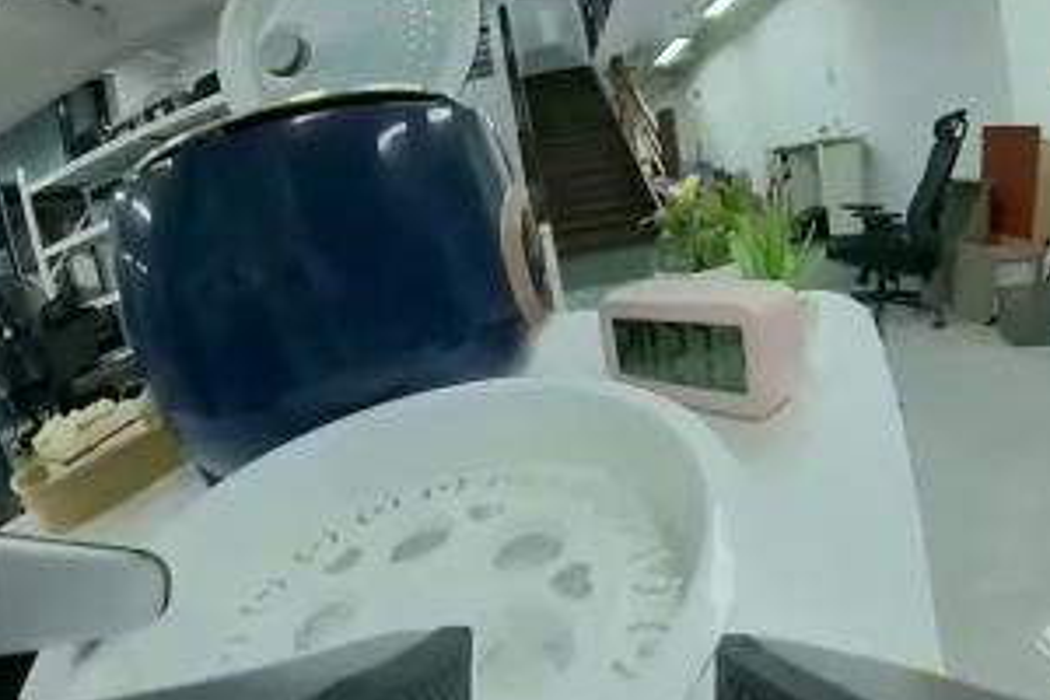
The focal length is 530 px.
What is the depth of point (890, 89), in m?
3.00
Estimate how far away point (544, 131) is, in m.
5.99
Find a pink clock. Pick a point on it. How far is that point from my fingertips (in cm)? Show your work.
Where the fingertips would meet: pixel (566, 631), depth ≈ 10.7 cm
Pink clock: pixel (705, 344), depth ≈ 31.2 cm
Forward = object depth − fingertip depth = 31.2 − 10.7 = 20.5 cm
Right of the fingertips ≈ 7.0 cm
Down from the fingertips ≈ -7.6 cm
Straight-line distance = √(forward² + right² + down²) = √(20.5² + 7.0² + (-7.6)²) = 23.0 cm
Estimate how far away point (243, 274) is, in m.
0.22
